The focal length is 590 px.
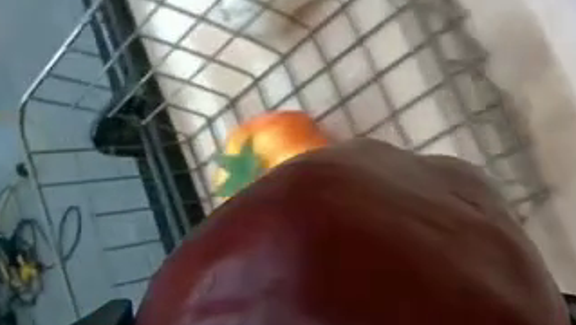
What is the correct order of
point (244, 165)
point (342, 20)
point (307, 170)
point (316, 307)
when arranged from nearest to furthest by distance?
point (316, 307) < point (307, 170) < point (244, 165) < point (342, 20)

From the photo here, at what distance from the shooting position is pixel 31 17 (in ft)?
7.875

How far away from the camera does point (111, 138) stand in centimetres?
49.5

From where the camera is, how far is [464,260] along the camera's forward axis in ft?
0.273

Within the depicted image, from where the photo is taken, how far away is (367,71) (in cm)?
36.0

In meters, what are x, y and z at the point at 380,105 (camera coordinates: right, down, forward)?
(0.055, -0.033, 0.355)

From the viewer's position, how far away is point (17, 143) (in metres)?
2.527

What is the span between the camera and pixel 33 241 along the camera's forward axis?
8.113 feet

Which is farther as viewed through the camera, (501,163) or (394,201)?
(501,163)

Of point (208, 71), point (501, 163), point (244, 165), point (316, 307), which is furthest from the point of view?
point (208, 71)

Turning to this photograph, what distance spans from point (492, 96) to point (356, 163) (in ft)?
0.760

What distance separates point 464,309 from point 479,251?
0.012 m

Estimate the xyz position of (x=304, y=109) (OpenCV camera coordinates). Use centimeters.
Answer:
(1.1, -3.4, 39.3)

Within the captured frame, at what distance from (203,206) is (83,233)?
74.71 inches

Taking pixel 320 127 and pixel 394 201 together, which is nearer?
pixel 394 201

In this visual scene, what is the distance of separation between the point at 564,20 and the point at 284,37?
0.178 metres

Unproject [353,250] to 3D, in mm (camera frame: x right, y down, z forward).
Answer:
(9, 12, 80)

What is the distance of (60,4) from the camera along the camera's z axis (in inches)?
88.51

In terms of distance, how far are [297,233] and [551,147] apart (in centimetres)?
24.6

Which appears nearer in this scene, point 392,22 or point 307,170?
point 307,170

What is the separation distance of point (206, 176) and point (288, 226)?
14.90 inches

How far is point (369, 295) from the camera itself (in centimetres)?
7.6

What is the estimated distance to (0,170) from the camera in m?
2.650
